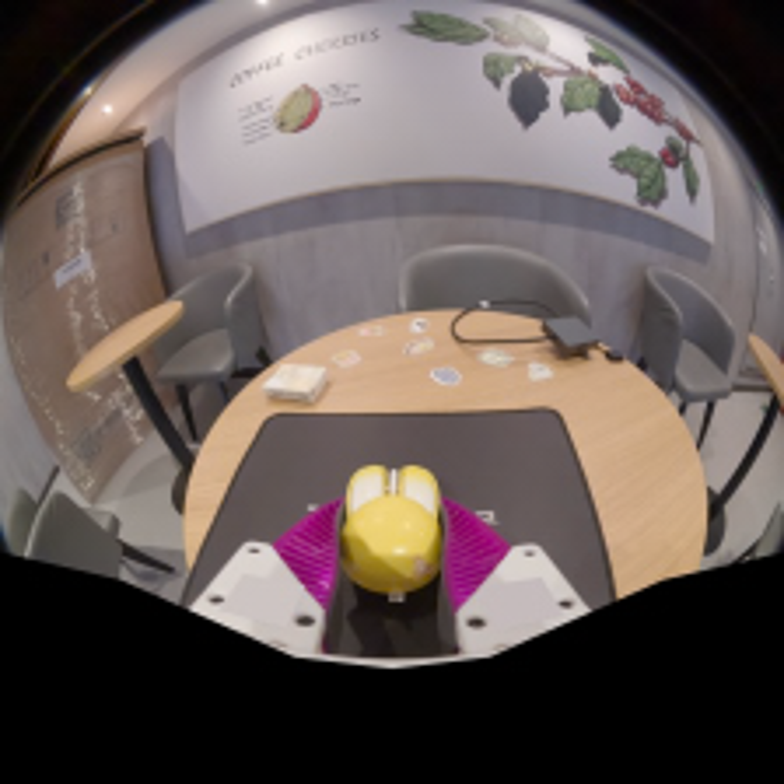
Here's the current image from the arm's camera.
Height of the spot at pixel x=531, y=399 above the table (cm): 0.0
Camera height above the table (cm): 20.1
